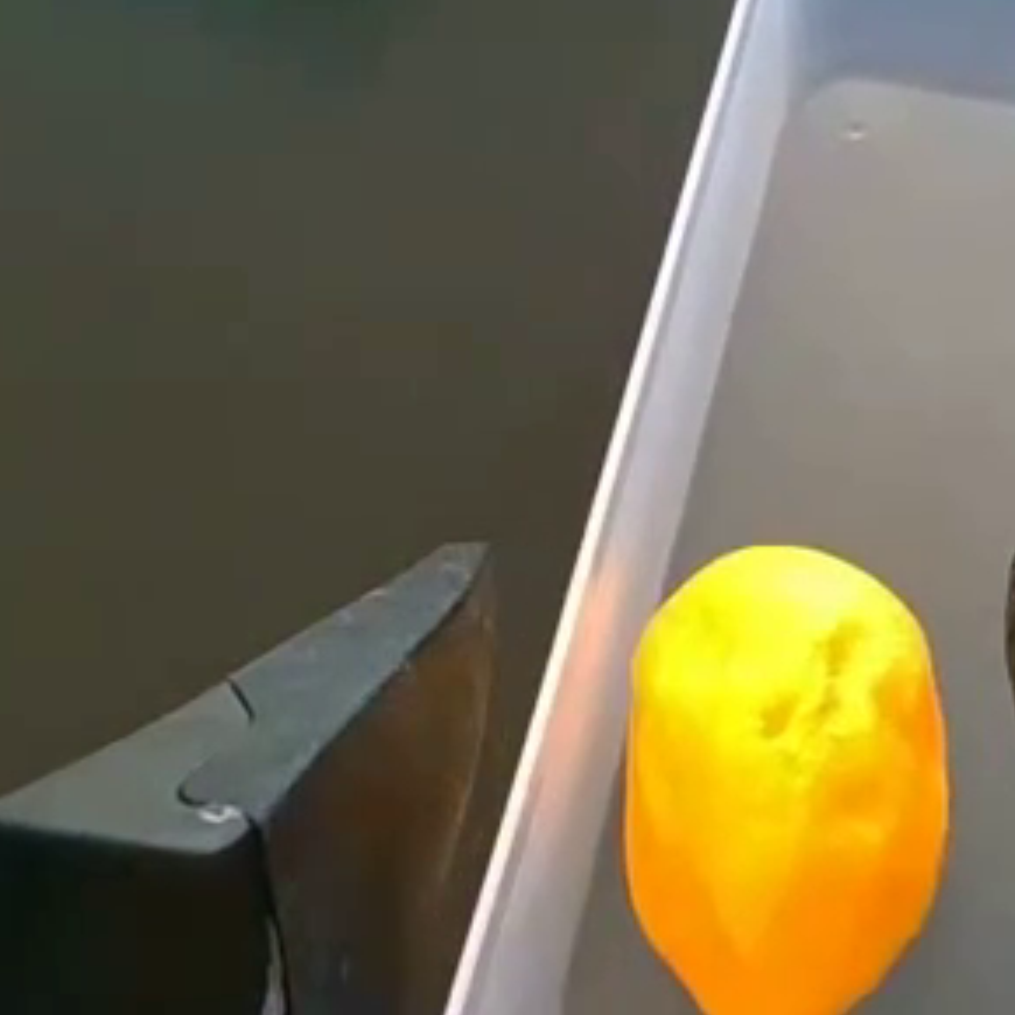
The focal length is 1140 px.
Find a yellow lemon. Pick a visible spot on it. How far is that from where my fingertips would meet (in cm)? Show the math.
Where the fingertips would meet: at (756, 602), depth ≈ 11.0 cm
Yellow lemon: at (789, 782), depth ≈ 16.9 cm
Ahead = object depth − fingertip depth = 16.9 − 11.0 = 5.9 cm
Right of the fingertips ≈ 1.0 cm
Down from the fingertips ≈ 3.7 cm
Straight-line distance = √(ahead² + right² + down²) = √(5.9² + 1.0² + 3.7²) = 7.0 cm
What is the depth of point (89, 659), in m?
0.236
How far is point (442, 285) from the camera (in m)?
0.270
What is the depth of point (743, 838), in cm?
16.8
